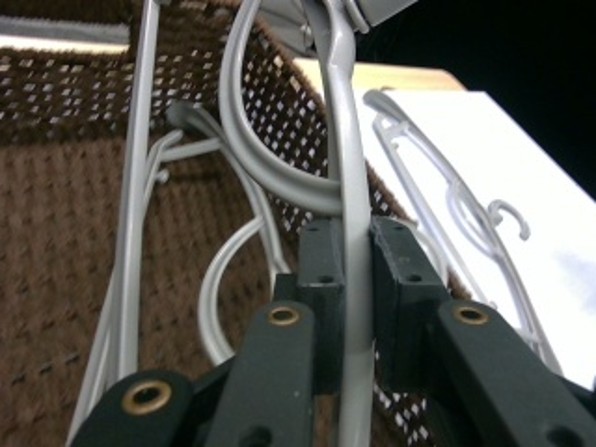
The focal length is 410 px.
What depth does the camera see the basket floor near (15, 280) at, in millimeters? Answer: About 243 mm from the camera.
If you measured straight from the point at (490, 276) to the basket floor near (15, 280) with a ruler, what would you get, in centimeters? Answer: Estimated: 42.2 cm.
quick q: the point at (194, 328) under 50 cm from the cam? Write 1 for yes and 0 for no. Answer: 1
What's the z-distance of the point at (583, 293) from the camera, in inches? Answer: Somewhere near 19.2 in.
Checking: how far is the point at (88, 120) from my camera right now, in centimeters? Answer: Roughly 33.4 cm from the viewpoint.
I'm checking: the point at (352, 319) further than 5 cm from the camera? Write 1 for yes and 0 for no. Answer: 1
